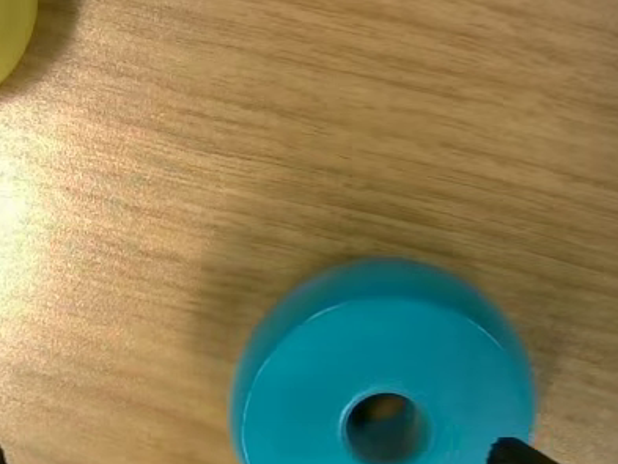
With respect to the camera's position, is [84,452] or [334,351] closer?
[334,351]

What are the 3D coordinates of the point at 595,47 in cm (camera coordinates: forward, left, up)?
(12.5, -5.5, 3.5)

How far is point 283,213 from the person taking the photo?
0.426 ft

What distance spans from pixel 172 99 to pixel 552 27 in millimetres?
75

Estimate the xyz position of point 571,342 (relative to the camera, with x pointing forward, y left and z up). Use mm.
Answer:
(139, -57, -24)

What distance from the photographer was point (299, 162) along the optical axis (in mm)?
128

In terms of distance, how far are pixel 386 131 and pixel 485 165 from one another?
0.022 meters

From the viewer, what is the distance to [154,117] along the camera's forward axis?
124mm

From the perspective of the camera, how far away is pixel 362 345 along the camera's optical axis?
0.382ft

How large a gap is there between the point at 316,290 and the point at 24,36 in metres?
0.075

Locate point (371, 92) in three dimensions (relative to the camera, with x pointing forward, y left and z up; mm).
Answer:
(125, -12, 28)

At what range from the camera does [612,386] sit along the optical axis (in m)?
0.142

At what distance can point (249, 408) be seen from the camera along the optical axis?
11.9 centimetres

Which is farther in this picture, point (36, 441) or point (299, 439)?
point (36, 441)

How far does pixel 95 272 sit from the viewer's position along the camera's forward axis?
13.2cm

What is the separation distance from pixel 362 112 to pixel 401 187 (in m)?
0.018

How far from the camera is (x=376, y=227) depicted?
131 millimetres

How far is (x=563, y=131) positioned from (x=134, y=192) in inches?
3.48

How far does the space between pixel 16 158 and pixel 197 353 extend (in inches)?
2.30

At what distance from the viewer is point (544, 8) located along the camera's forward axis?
0.122 meters
